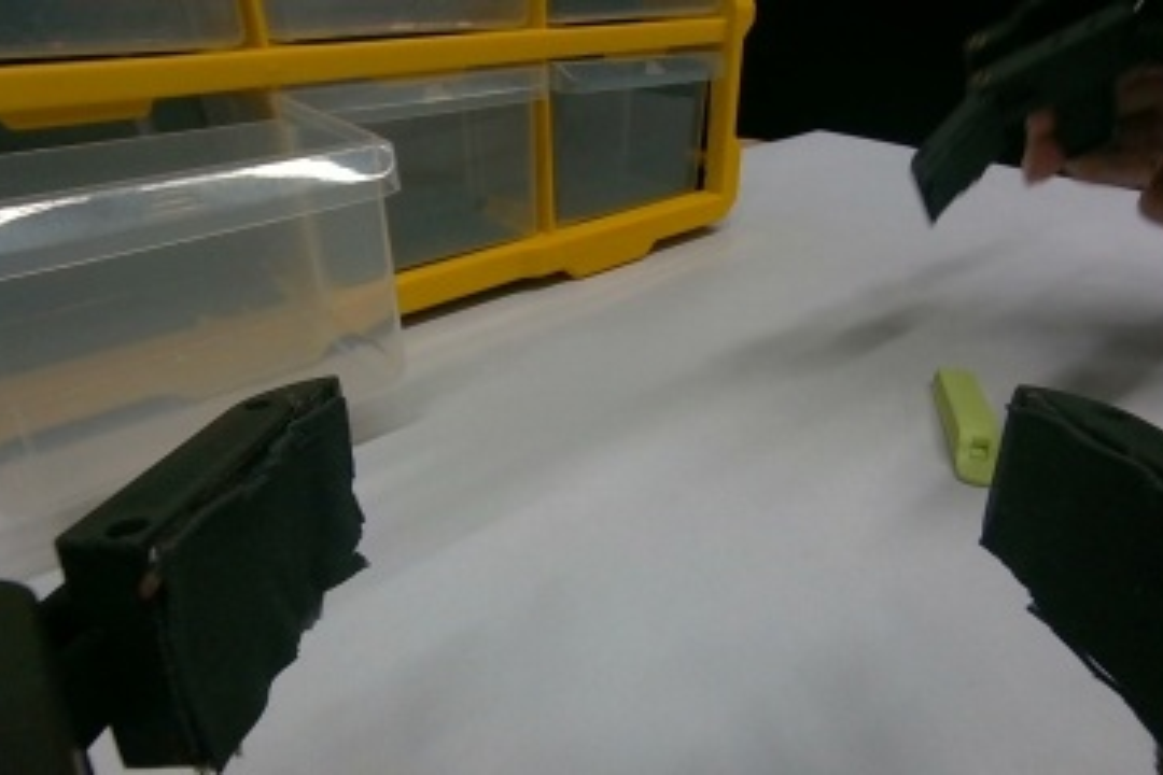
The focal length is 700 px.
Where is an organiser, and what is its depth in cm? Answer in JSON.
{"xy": [453, 121], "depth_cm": 30.3}
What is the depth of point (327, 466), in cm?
8.9
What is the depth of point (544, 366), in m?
0.295
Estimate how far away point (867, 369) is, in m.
0.293
